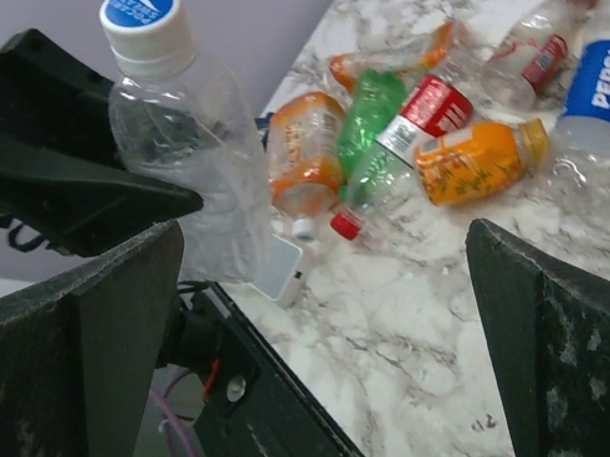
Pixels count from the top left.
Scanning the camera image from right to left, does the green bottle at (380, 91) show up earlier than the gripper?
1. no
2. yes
2
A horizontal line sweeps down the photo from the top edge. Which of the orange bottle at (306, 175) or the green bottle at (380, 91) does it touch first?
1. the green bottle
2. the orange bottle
1
